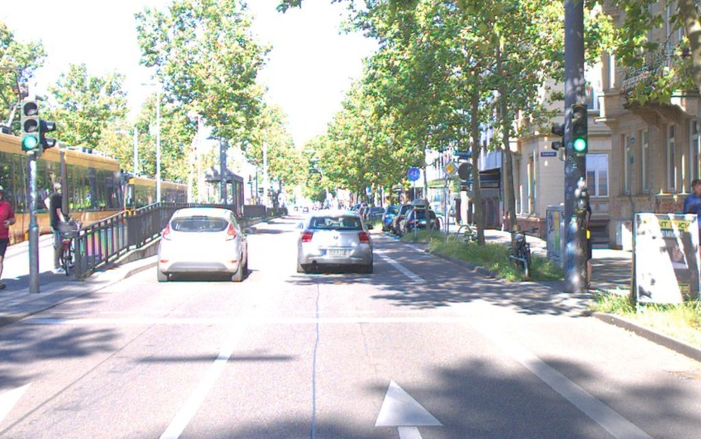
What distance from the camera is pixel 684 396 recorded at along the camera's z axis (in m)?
8.77

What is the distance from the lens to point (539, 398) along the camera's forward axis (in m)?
8.82

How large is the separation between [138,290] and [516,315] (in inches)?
334

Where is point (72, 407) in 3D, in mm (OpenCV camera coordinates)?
(-2105, 1361, 8606)

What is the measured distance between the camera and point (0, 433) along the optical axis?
7618mm

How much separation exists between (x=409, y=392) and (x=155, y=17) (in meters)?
41.9

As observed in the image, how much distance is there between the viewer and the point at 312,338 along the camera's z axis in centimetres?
1319

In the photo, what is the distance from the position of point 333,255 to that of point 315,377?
1467 cm

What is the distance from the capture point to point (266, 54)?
48992mm

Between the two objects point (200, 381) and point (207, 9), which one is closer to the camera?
point (200, 381)

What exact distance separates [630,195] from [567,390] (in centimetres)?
2909

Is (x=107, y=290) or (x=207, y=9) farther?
(x=207, y=9)

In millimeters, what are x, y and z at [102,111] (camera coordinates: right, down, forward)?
(-17563, -7355, 79858)

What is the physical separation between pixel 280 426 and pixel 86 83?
247 feet

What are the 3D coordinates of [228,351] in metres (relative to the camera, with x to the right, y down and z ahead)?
(-1.30, 1.34, 11.96)

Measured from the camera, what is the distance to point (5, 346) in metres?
12.5

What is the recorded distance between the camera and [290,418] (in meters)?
8.14

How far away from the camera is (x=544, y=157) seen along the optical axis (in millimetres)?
50341

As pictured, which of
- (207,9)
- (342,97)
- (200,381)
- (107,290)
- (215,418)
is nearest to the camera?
(215,418)

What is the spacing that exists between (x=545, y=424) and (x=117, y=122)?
7494cm

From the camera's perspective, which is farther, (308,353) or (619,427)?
(308,353)

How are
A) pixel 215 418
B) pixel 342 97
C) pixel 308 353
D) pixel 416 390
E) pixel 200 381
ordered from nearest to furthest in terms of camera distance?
pixel 215 418
pixel 416 390
pixel 200 381
pixel 308 353
pixel 342 97

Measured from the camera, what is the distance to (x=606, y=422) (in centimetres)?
777
